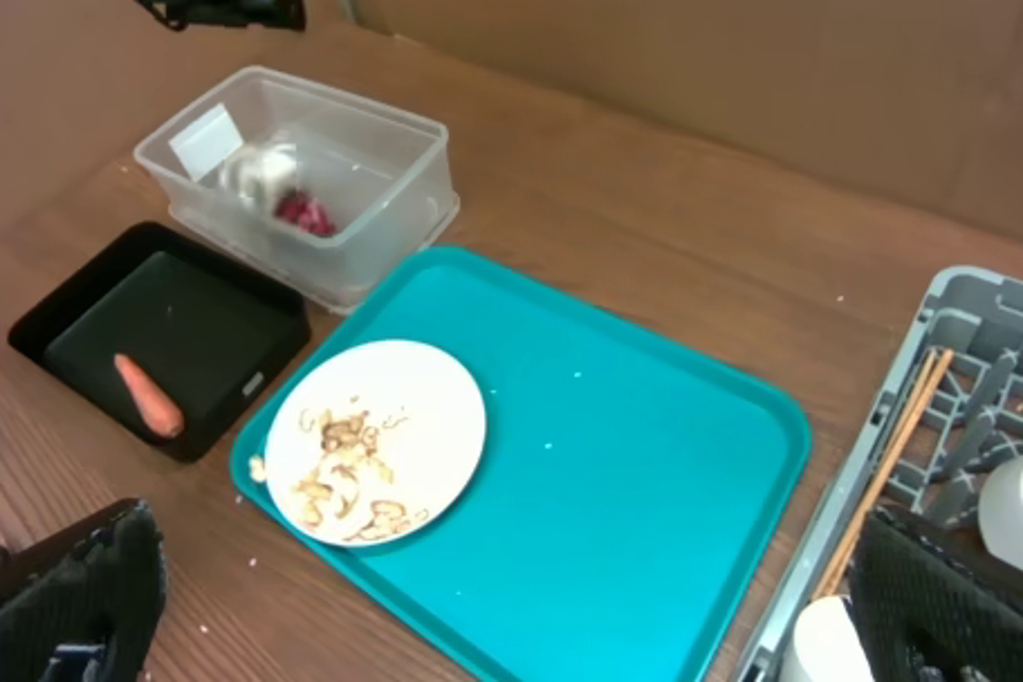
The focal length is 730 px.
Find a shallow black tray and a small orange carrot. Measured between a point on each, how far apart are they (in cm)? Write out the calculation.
Shallow black tray: at (223, 326), depth: about 73.5 cm
Small orange carrot: at (144, 391), depth: about 64.9 cm
Offset in the image plane: about 6.4 cm
Depth offset = 73.5 - 64.9 = 8.6 cm
Distance = sqrt(offset in the image plane^2 + depth offset^2) = sqrt(6.4^2 + 8.6^2) = 10.7 cm
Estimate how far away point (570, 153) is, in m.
0.84
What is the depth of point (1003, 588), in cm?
6.9
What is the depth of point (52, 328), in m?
0.75
